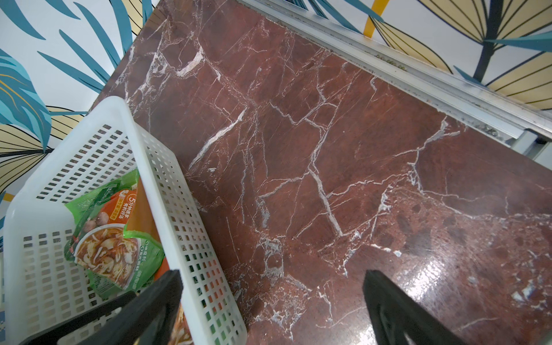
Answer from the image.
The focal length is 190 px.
<question>whats the distance gripper tips -> the white basket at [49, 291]
Use a full sentence.</question>
<answer>The distance from the fingertips to the white basket is 36.2 centimetres.</answer>
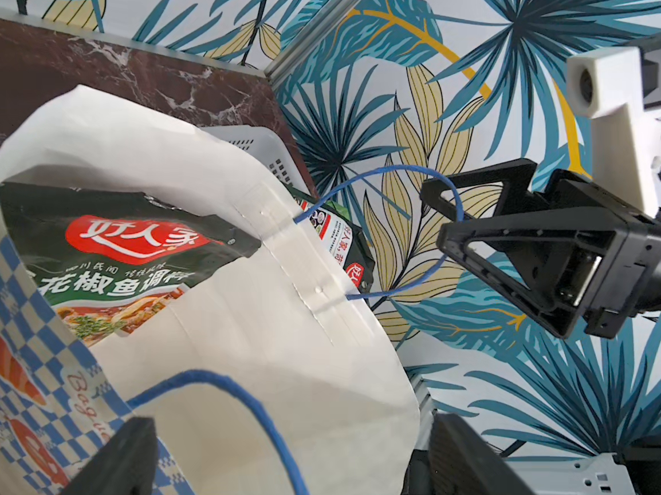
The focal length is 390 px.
<question>whats the distance gripper tips -> the checkered paper bag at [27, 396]
Use a full sentence.</question>
<answer>The distance from the fingertips to the checkered paper bag is 17.5 centimetres.</answer>
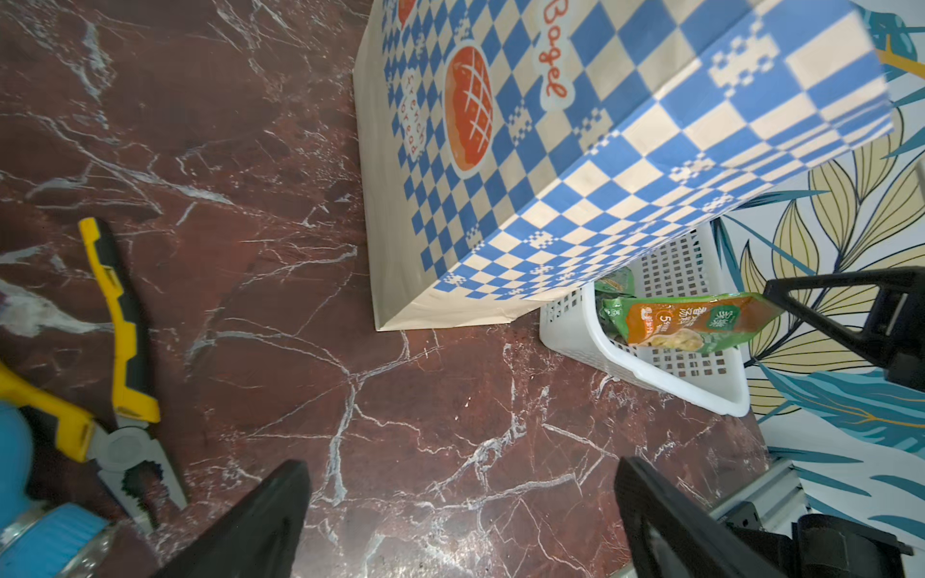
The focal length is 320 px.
<question>whats the distance gripper tips -> the blue-and-white checkered bag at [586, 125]
Use a full sentence.</question>
<answer>The distance from the fingertips to the blue-and-white checkered bag is 10.9 centimetres.</answer>
